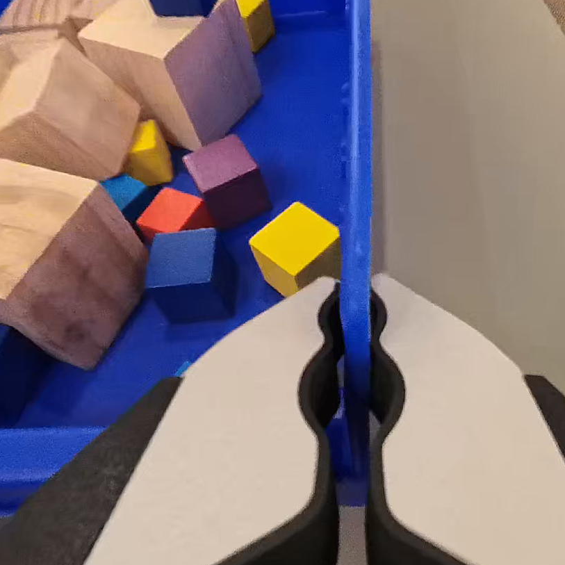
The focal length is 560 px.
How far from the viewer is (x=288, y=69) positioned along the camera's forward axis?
305 millimetres

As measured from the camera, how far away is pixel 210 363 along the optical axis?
9.9 cm

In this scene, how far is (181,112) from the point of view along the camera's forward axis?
0.26 meters

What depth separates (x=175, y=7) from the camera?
250mm

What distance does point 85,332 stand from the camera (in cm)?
21.2

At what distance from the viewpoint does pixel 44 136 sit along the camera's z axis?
0.766 feet
